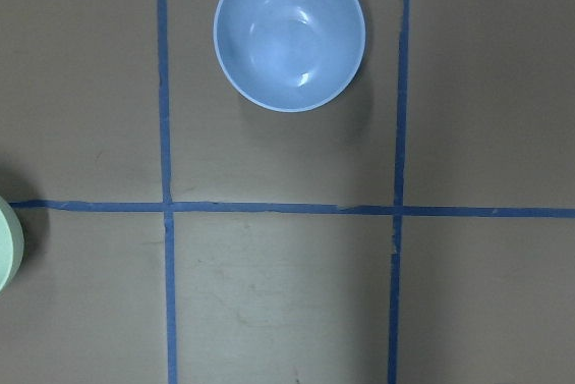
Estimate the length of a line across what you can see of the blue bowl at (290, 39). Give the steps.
Actual span ≈ 13.4 cm
Edges: (215, 47), (363, 47)
Span in the image = 363 - 215 = 148 px
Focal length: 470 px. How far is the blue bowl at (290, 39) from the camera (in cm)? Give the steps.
Depth = focal length * actual span / span in the image = 470 * 13.4 / 148 = 42.6 cm
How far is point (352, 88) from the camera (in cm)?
48.4
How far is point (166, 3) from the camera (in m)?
0.472
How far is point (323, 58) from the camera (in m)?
0.468
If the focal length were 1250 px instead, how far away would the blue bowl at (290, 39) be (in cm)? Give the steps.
Depth = focal length * actual span / span in the image = 1250 * 13.4 / 148 = 113.2 cm
